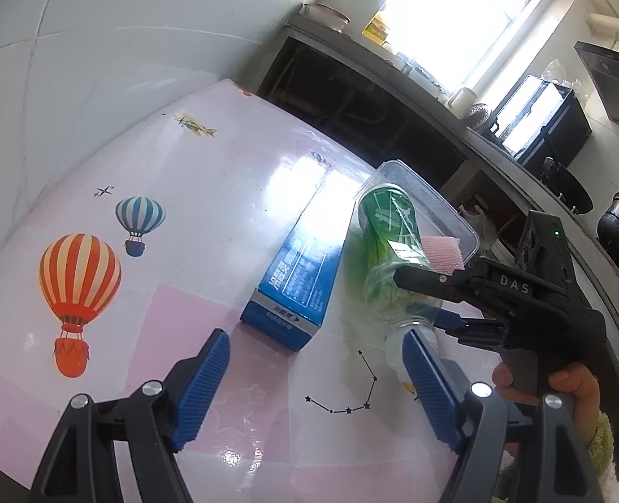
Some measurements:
<question>For this image, is the camera closer to the blue box at [297, 277] or not, when compared with the pink table at [187, 214]? Reply YES or NO.</question>
<answer>YES</answer>
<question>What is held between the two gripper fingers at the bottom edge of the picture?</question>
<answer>Nothing, it is empty</answer>
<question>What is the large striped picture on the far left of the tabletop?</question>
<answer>It is a picture of a red-orange and cream striped hot air balloon.</answer>
<question>what is distance of the surface at [247, 353] to the camera
[inches] A rough figure will do.</question>
<answer>6 inches</answer>
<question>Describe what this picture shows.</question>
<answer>A tilted view of a pink and white decorated table with a blue box, a green item and a clear plastic container on it, an open gripper at the bottom, a second black gripper held by a person on the right, and a cluttered counter by a window behind.</answer>
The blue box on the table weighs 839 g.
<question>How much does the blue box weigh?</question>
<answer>839 g</answer>
